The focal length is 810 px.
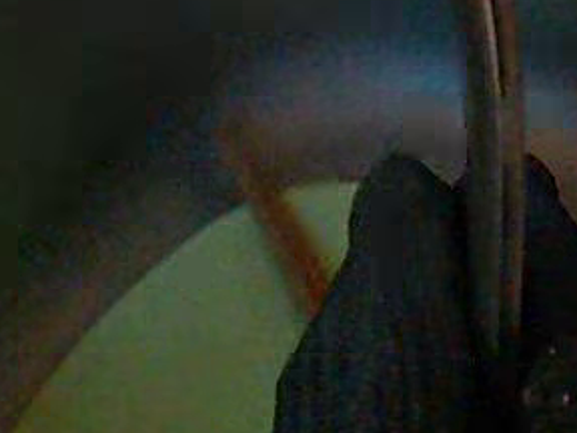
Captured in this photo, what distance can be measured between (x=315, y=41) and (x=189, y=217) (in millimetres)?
76

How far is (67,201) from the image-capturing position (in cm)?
25.7

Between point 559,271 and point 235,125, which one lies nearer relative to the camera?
point 559,271

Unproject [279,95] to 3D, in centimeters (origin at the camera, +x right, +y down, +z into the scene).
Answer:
(-0.3, -4.4, 29.1)

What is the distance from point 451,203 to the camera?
0.076 meters

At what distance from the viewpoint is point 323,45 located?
11.39 inches

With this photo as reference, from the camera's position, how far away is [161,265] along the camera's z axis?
0.892 ft

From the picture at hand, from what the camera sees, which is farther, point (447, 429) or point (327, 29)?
point (327, 29)

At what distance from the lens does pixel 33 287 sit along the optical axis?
25.3cm

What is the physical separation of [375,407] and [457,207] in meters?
0.023

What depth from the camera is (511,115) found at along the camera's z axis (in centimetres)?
6.3

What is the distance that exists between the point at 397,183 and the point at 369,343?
0.77 inches

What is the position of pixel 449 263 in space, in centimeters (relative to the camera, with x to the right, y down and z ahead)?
(1.4, 0.4, 7.0)

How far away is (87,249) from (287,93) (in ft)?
0.283

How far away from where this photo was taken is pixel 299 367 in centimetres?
6.6

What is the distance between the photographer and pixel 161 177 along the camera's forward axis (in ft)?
0.909

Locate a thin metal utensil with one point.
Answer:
(479, 29)
